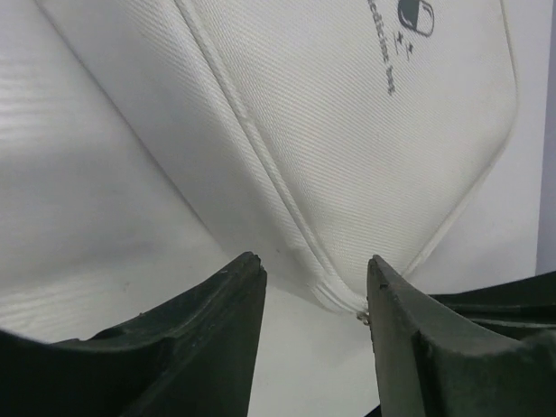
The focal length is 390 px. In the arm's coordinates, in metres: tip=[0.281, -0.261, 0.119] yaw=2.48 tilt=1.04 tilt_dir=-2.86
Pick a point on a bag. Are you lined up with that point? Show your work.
Bag: at (317, 107)
Going straight down, the gripper lands at: (186, 227)
Error right in the image: about 0.024 m
Error up in the image: about 0.062 m
Image right, in the arm's axes = (cos(yaw), sin(yaw)) = (cos(2.48), sin(2.48)) = (-0.789, 0.614)
Image up, in the arm's axes = (-sin(yaw), cos(yaw)) = (-0.614, -0.789)
Move = error right * image right + error up * image up = 0.024 * (-0.789, 0.614) + 0.062 * (-0.614, -0.789) = (-0.057, -0.034) m
New position = tip + move = (0.281, -0.261) + (-0.057, -0.034) = (0.224, -0.295) m
Distance to move = sqrt((-0.057)^2 + (-0.034)^2) = 0.066 m
Lined up (within 0.02 m)? 0.066 >= 0.02, so no
